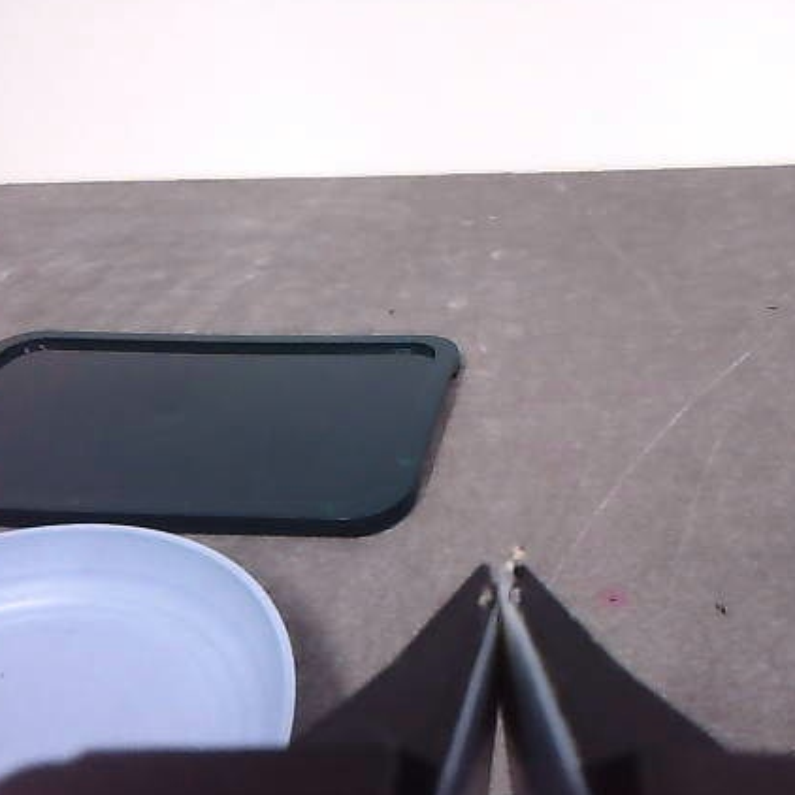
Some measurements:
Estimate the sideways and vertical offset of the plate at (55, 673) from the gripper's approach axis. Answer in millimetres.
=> left 150 millimetres; down 110 millimetres
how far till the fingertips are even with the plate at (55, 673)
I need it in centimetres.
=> approx. 13.3 centimetres
